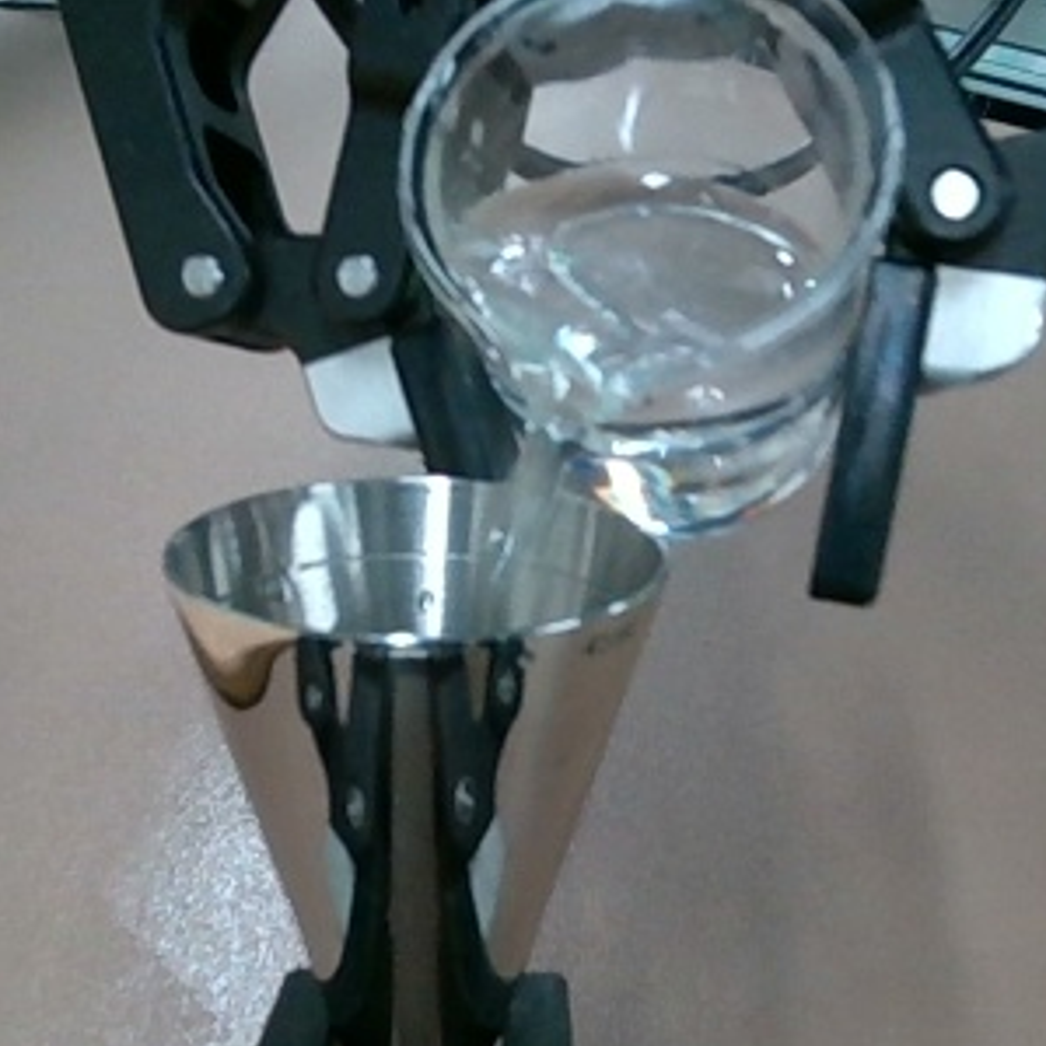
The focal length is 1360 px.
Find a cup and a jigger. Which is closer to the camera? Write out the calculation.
Cup: at (655, 138), depth ≈ 16.3 cm
Jigger: at (414, 645), depth ≈ 11.2 cm
Comparison: 11.2 < 16.3
Closer: jigger
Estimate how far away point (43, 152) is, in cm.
59.1
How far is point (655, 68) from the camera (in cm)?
16.0
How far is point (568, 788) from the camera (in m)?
0.128
